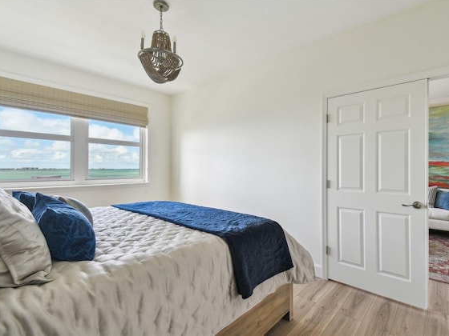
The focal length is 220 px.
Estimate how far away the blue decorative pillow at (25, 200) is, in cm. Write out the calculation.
Opposite edges: (12, 191), (33, 208)
Real size: about 16.5 cm
Apparent size = sqrt((33 - 12)^2 + (208 - 191)^2) = 27 px
Distance = focal length * real size / apparent size = 220 * 16.5 / 27 = 134.4 cm
